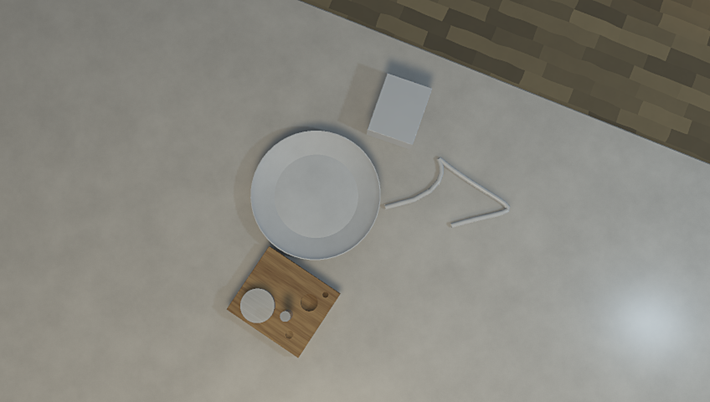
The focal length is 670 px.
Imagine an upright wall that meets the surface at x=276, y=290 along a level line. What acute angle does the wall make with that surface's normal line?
Around 1 deg
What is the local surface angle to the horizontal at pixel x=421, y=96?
Around 0 deg
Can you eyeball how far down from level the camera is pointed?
Around 84 deg
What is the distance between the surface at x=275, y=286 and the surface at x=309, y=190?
Around 0.141 meters
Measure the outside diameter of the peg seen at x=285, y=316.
Around 0.014 meters
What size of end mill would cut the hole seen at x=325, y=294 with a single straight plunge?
Around 0.008 meters
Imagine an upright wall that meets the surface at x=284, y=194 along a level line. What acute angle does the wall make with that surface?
Around 90 deg
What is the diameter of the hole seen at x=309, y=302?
Around 0.024 meters
